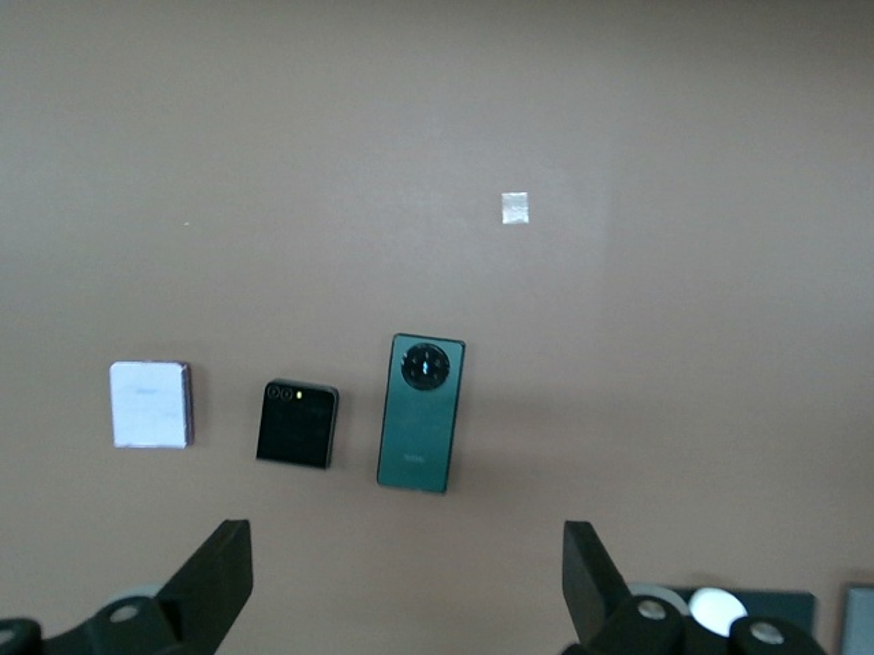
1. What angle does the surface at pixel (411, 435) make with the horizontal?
2 deg
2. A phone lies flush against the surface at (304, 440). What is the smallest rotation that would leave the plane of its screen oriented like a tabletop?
1 deg
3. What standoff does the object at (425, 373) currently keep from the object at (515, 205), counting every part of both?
4.8 inches
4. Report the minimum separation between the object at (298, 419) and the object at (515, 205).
9.2 inches
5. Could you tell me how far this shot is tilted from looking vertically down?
5 deg
